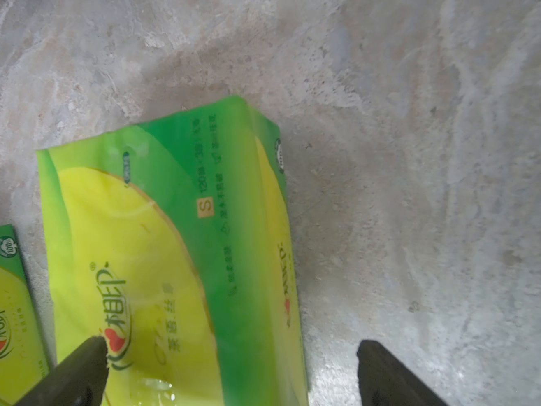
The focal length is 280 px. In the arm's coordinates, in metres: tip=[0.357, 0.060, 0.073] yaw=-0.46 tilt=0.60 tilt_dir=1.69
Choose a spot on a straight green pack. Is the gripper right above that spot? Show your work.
Straight green pack: pixel (172, 264)
Where the gripper would land: (231, 350)
Offset right in the image: about -0.020 m
Offset up in the image: about 0.027 m
Image right, in the arm's axes = (cos(yaw), sin(yaw)) = (cos(-0.46), sin(-0.46)) = (0.896, -0.444)
Image up, in the arm's axes = (-sin(yaw), cos(yaw)) = (0.444, 0.896)
Move = offset right * image right + offset up * image up = -0.020 * (0.896, -0.444) + 0.027 * (0.444, 0.896) = (-0.006, 0.033) m
Target = tip + move = (0.357, 0.060) + (-0.006, 0.033) = (0.351, 0.093) m
Distance to move = sqrt((-0.006)^2 + 0.033^2) = 0.034 m
Lined up (within 0.02 m)? 0.034 >= 0.02, so no
